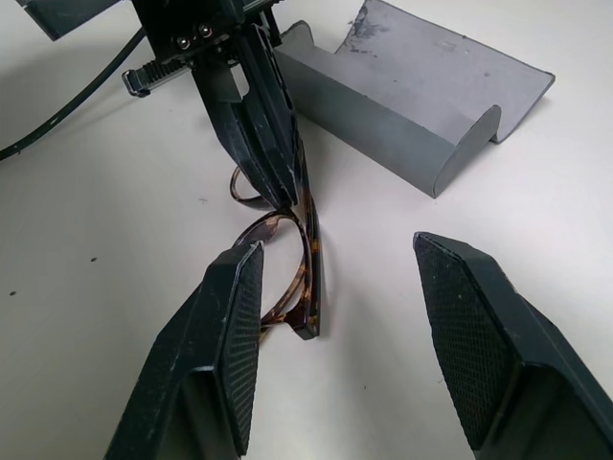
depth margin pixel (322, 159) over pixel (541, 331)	156 mm
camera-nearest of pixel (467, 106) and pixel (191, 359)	pixel (191, 359)
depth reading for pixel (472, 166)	211 mm
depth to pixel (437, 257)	89 mm
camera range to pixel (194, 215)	197 mm
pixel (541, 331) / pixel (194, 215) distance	167 mm
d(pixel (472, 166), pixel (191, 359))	196 mm
